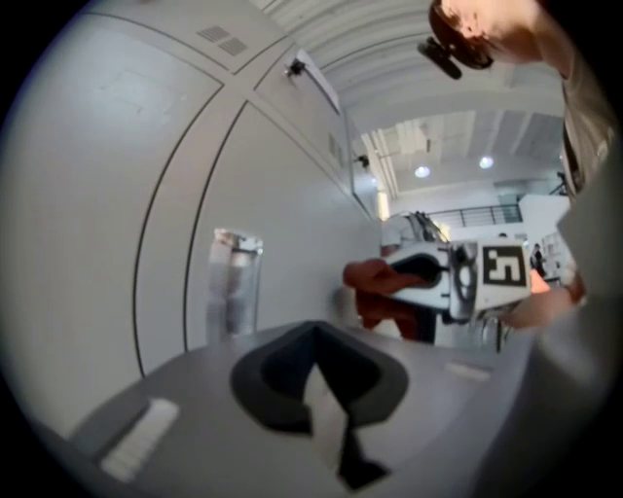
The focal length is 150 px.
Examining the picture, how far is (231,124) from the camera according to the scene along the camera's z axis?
101mm

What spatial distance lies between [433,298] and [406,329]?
0.230 feet

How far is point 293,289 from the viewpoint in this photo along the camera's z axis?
156 millimetres

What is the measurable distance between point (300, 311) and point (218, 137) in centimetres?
19.1

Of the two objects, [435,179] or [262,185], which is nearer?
[262,185]

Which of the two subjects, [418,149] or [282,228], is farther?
[418,149]

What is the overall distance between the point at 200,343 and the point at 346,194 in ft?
1.10

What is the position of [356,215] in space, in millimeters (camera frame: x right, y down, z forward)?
(111, -85, 357)

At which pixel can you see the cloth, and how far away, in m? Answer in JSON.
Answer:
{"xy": [383, 284], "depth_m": 0.152}

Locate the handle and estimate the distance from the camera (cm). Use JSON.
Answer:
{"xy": [234, 282], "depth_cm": 10.4}

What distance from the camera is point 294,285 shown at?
15.8 centimetres

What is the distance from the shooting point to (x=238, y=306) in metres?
0.10

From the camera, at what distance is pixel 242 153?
0.11 m

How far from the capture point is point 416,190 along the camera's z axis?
5.42 meters

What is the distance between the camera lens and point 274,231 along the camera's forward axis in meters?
0.14

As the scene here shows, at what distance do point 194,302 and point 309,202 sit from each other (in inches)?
6.60

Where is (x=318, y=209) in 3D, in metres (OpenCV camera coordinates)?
(0.009, -0.058, 0.210)

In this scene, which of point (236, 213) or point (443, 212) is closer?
point (236, 213)

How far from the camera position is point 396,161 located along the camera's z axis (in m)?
4.47
